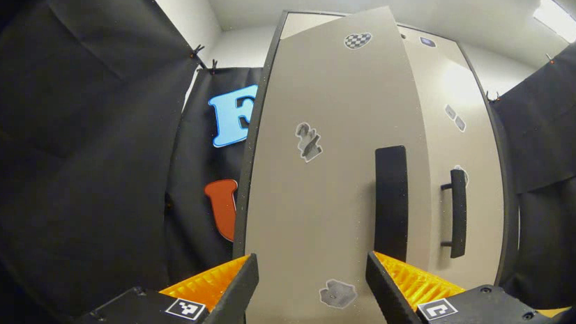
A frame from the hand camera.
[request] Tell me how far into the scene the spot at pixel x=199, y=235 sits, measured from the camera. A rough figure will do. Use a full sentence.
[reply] The distance from the camera to the spot at pixel x=199, y=235 is 776 mm.
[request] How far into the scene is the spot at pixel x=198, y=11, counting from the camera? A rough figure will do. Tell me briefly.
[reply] The spot at pixel x=198, y=11 sits 1179 mm from the camera.
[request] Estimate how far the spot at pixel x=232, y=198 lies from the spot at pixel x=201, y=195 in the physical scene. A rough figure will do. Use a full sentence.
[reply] Taking depth into account, the spot at pixel x=201, y=195 and the spot at pixel x=232, y=198 are 128 mm apart.
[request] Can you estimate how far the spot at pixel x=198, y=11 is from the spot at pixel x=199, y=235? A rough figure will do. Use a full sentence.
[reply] From the spot at pixel x=199, y=235 to the spot at pixel x=198, y=11 it is 1615 mm.
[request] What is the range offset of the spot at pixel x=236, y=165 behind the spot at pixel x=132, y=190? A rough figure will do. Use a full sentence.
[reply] The additional distance from the camera to the spot at pixel x=236, y=165, beyond the spot at pixel x=132, y=190, is 229 mm.
